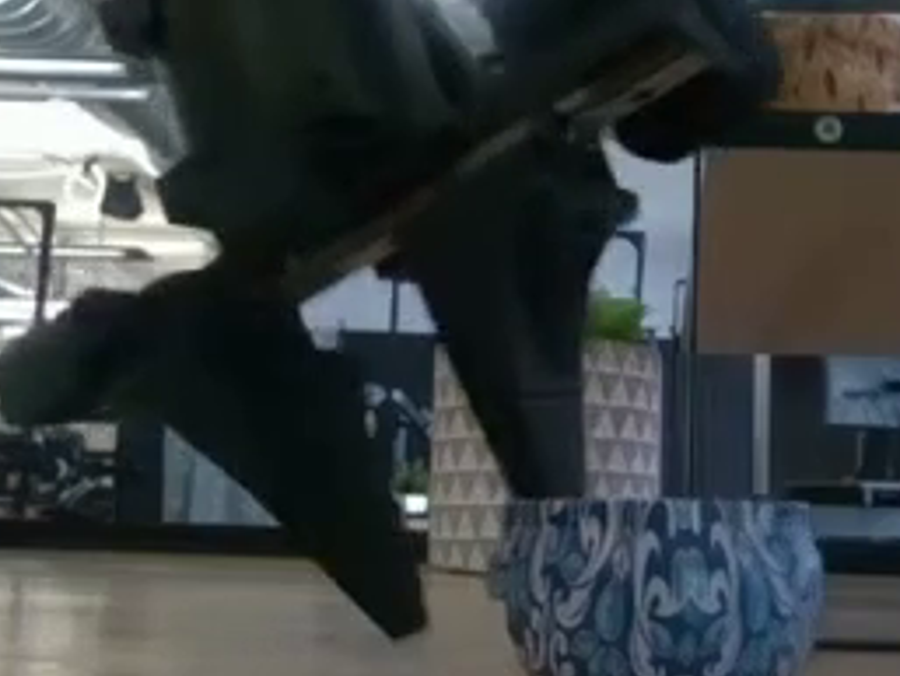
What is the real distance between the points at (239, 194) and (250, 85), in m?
0.02
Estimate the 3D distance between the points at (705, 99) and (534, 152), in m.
0.05
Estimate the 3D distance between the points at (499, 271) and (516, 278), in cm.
2.0
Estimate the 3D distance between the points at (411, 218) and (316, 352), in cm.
7.1
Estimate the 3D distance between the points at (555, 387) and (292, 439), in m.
0.06
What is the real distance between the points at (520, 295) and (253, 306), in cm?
6.6
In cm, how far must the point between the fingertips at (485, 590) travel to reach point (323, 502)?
3.8
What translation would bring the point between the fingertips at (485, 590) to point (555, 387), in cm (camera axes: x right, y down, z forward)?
1.5, -4.2, -0.9
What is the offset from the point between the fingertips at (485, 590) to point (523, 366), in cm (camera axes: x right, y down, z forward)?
1.0, -4.6, -2.0
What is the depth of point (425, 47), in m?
0.27
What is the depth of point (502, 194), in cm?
20.6
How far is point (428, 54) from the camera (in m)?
0.27
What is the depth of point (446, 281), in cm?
21.1
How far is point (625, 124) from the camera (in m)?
0.25
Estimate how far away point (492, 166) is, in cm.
20.1
